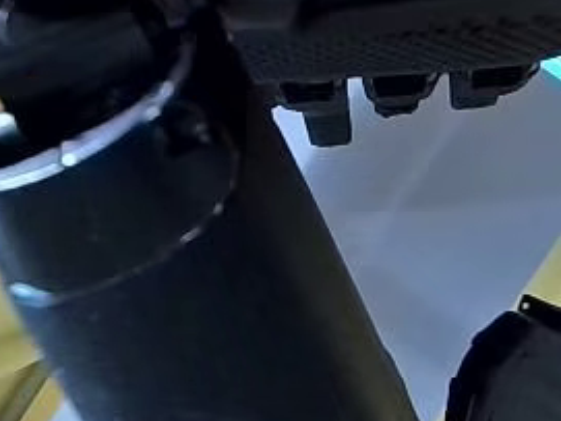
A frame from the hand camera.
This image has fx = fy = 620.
viewer distance to pixel 168,218: 54 millimeters.
pixel 251,417 to pixel 168,218 straight line: 21 millimeters.
camera-to-pixel 187,337 distance: 57 millimeters.
depth reading for pixel 108,152: 52 millimeters.
farther of pixel 398,42 and pixel 520,359: Pixel 520,359.
